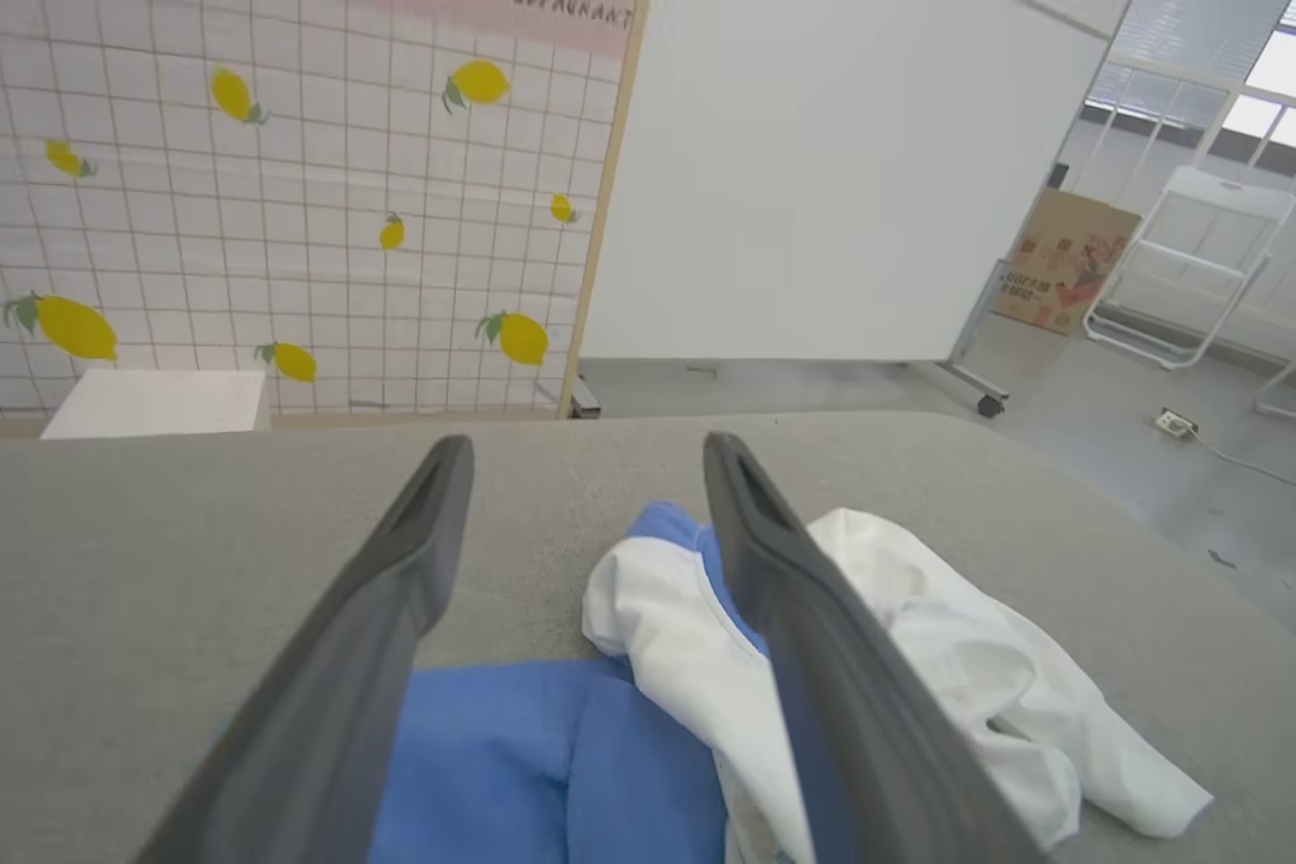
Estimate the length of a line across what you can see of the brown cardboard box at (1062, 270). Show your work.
Real span ≈ 47.4 cm
Edges: (1039, 325), (1093, 200)
Span in the image = sqrt((1093 - 1039)^2 + (325 - 200)^2) = 136 px
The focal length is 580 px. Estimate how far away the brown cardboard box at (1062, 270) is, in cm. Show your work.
Depth = focal length * real span / span in the image = 580 * 47.4 / 136 = 202.1 cm
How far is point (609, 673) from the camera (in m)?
0.248
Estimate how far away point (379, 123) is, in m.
0.706
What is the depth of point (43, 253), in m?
0.658
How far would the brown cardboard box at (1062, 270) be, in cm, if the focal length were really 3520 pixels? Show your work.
Depth = focal length * real span / span in the image = 3520 * 47.4 / 136 = 1226.8 cm
